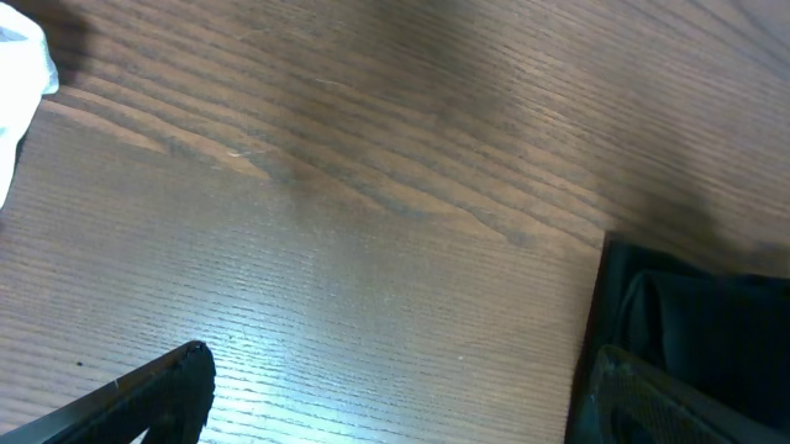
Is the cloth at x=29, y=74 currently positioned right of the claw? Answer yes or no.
No.
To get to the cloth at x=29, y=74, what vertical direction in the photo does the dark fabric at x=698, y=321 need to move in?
Up.
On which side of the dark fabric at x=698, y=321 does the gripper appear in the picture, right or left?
Left.
